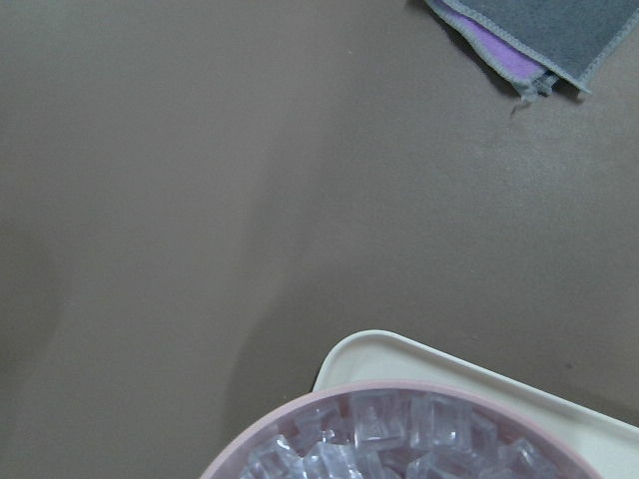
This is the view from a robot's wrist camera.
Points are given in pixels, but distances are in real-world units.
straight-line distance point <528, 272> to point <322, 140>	15.7 centimetres
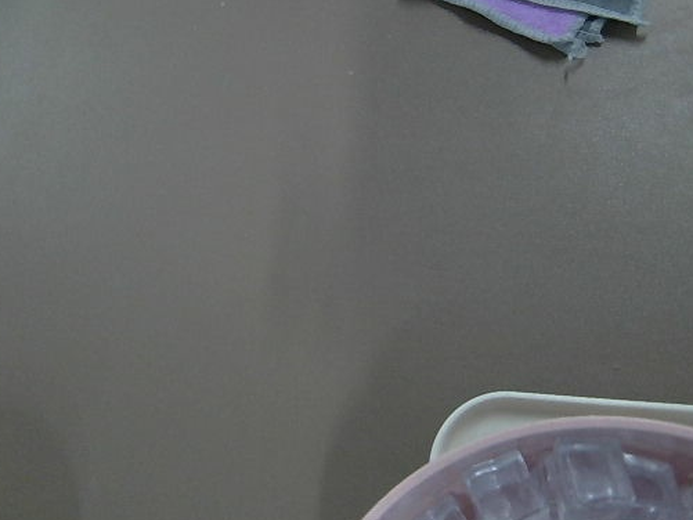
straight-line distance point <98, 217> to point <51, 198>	3.9 centimetres
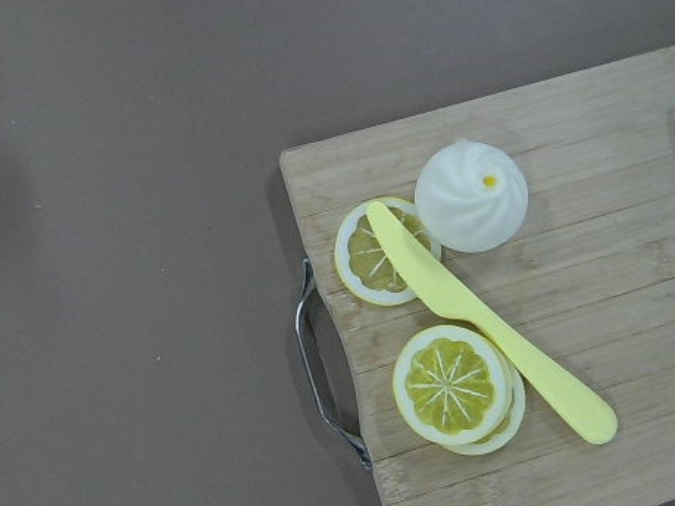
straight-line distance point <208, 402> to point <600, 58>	31.2 centimetres
